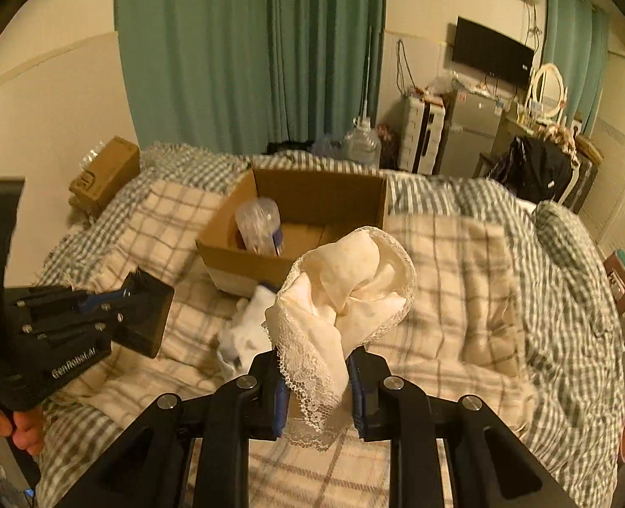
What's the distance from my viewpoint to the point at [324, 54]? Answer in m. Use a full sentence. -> The camera is separated from the point at [324, 54] by 1.70 meters.
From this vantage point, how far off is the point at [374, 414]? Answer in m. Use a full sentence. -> In camera coordinates, the point at [374, 414] has a depth of 0.07 meters.
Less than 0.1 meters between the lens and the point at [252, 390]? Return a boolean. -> True
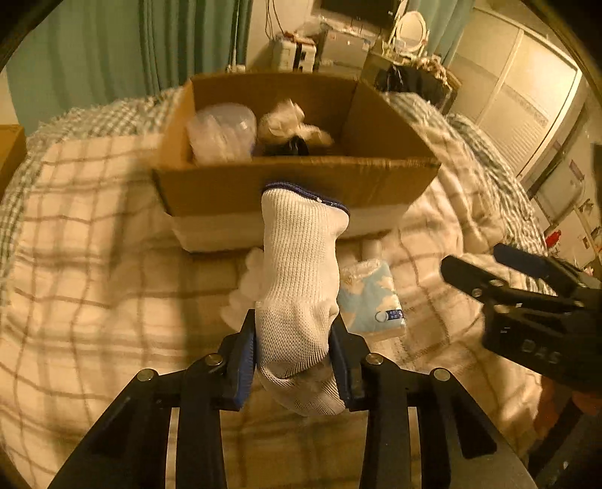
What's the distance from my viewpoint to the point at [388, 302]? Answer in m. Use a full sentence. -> The camera is separated from the point at [388, 302] by 0.17 meters.
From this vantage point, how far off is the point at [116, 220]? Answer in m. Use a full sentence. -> In camera coordinates, the point at [116, 220] has a depth of 0.20 meters.
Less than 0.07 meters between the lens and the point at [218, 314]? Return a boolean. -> False
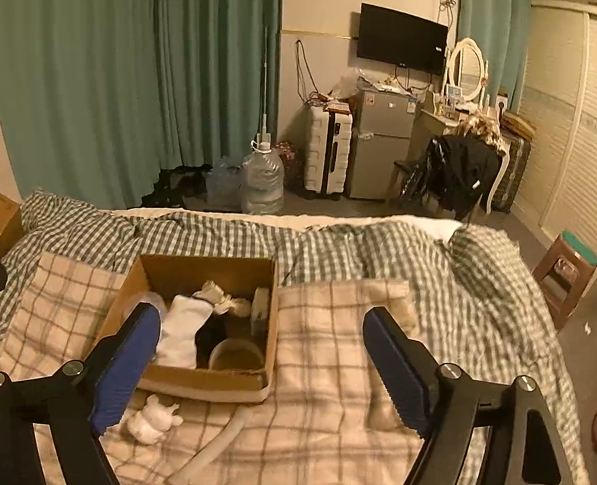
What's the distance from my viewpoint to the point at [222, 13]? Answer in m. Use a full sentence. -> The camera is separated from the point at [222, 13] by 1.59 meters.
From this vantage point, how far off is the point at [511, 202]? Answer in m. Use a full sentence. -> In camera coordinates, the point at [511, 202] has a depth of 2.29 meters.
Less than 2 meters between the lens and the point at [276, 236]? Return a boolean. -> True
